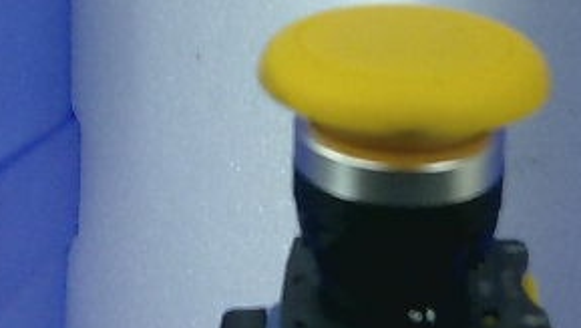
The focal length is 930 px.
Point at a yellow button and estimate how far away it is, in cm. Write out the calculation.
Pixel: (384, 77)
Edges: (260, 77), (547, 77)
Size in pixels = 547 - 260 = 287 px
Real size: about 4.2 cm
Depth = focal length * real size / size in pixels = 930 * 4.2 / 287 = 13.6 cm
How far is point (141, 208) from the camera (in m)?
0.257
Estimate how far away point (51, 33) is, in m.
0.236
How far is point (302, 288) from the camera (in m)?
0.142
